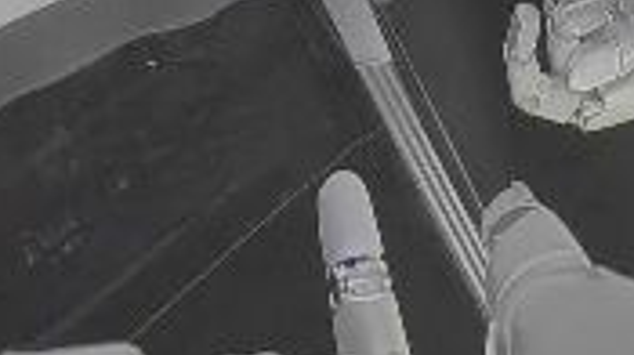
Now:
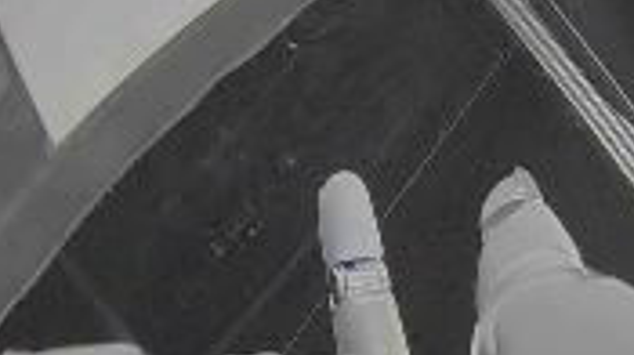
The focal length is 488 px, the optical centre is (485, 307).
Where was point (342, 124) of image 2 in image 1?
[182, 161]
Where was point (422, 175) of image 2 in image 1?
[252, 237]
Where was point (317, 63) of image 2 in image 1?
[170, 90]
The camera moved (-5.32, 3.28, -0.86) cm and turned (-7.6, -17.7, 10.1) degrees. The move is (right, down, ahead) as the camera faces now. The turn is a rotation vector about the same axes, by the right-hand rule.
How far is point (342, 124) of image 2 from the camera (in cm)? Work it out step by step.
Match in image 1: (182, 161)
Lens distortion: too large to triangulate
Depth by eye ≈ 79.0 cm
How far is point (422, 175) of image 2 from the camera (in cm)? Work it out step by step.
Match in image 1: (252, 237)
Lens distortion: too large to triangulate
Depth by eye ≈ 84.7 cm
